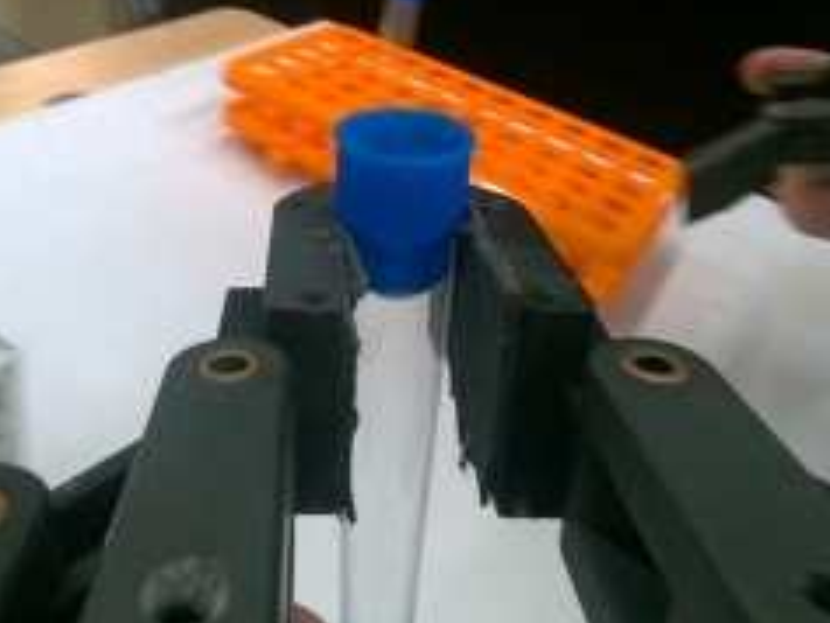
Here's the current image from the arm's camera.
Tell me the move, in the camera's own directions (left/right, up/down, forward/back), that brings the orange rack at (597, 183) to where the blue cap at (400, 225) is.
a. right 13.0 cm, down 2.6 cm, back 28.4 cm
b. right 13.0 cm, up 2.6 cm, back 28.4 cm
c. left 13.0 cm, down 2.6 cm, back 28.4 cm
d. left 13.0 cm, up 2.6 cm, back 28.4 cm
c.
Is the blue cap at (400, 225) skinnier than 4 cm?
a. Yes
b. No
a.
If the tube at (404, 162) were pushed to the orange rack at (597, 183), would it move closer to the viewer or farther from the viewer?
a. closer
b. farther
b.
